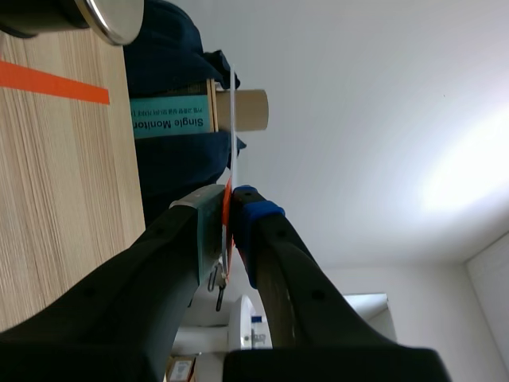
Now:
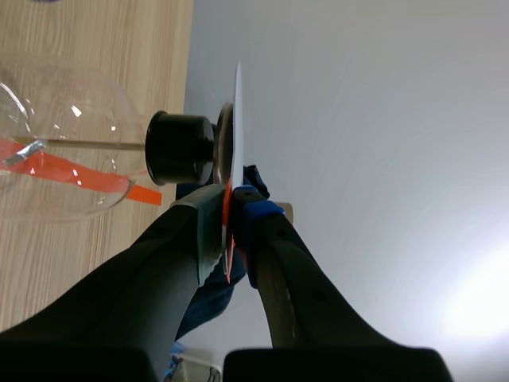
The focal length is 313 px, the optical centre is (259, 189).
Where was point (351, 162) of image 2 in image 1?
[331, 39]
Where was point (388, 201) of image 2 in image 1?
[372, 81]
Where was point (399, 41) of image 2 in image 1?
out of view
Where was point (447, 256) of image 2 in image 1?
[431, 134]
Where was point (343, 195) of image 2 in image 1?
[324, 79]
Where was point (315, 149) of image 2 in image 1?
[290, 26]
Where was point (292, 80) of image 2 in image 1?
out of view
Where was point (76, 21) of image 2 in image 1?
out of view
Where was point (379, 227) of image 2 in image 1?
[363, 110]
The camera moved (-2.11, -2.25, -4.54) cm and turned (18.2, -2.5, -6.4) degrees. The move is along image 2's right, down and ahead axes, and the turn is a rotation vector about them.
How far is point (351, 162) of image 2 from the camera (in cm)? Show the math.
Same point in image 1: (331, 39)
Lens distortion: small
Corrected for the turn = (331, 39) rotated by (-18.2, 2.5, 6.4) degrees = (348, 156)
Parallax in y = 156 - 162 = -6 px, too small to triangulate
Depth ≈ 112.6 cm
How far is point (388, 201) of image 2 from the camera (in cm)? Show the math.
Same point in image 1: (372, 81)
Lens distortion: small
Corrected for the turn = (372, 81) rotated by (-18.2, 2.5, 6.4) degrees = (387, 197)
Parallax in y = 197 - 201 = -4 px, too small to triangulate
Depth ≈ 118.7 cm
